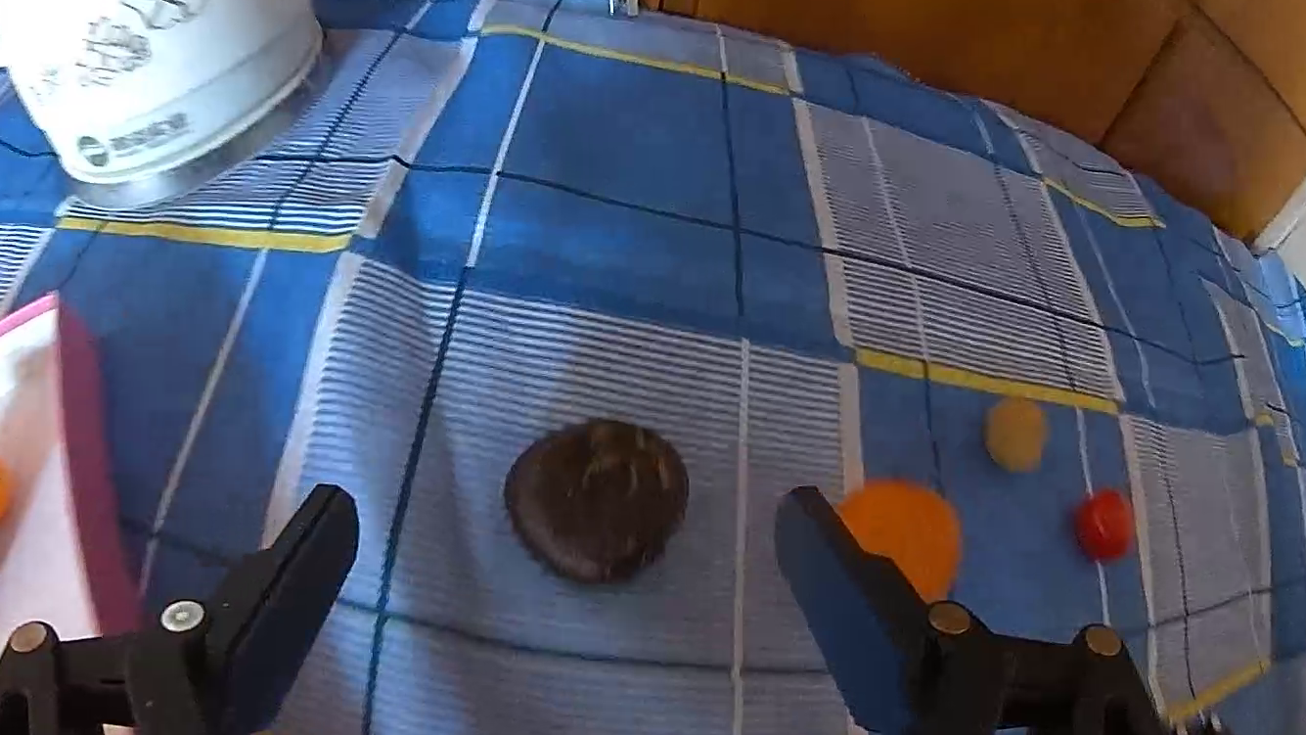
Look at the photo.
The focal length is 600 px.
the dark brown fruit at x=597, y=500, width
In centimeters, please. 4.4 centimeters, roughly.
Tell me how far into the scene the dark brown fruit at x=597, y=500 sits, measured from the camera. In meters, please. Estimated at 0.139 meters.
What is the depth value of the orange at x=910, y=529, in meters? 0.130 meters or so.
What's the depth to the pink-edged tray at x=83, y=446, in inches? Maybe 5.3 inches.
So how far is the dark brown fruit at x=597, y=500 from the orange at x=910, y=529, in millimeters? Roughly 82 millimeters.
